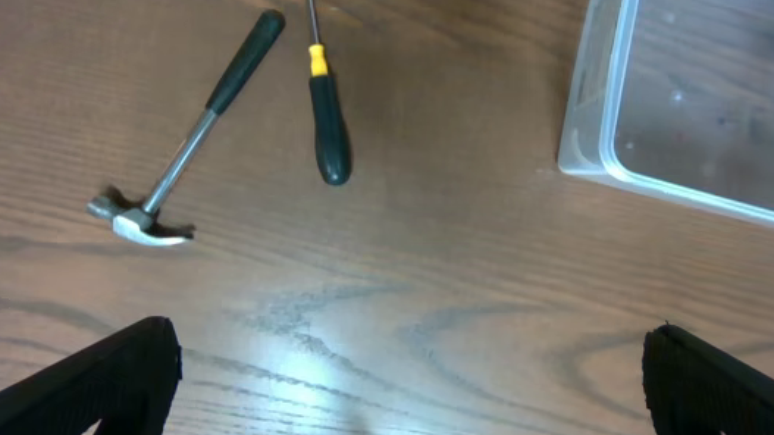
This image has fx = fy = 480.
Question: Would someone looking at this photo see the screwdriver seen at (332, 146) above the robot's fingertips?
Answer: Yes

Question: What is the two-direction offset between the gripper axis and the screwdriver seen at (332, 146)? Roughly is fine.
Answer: Left: 6 cm, down: 5 cm

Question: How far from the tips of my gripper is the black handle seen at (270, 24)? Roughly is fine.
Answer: About 30 cm

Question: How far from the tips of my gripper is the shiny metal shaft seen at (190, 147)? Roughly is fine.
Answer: About 29 cm

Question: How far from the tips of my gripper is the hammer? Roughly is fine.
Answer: About 29 cm

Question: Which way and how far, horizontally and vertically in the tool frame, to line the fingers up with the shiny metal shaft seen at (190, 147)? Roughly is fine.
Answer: Left: 16 cm, down: 5 cm

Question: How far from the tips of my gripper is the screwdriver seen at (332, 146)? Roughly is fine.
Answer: About 25 cm

